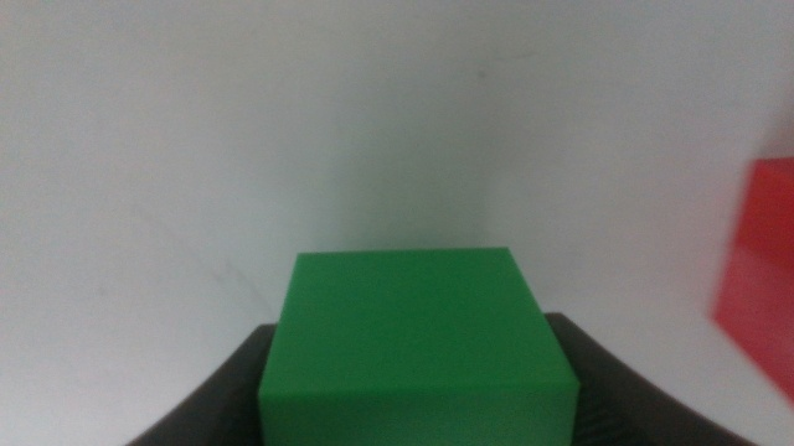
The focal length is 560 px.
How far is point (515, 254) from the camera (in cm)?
15.2
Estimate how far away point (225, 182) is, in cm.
13.6
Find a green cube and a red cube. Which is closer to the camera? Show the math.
Green cube: at (417, 361), depth ≈ 9.9 cm
Red cube: at (753, 310), depth ≈ 14.5 cm
Comparison: 9.9 < 14.5
Closer to the camera: green cube
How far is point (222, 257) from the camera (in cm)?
14.4
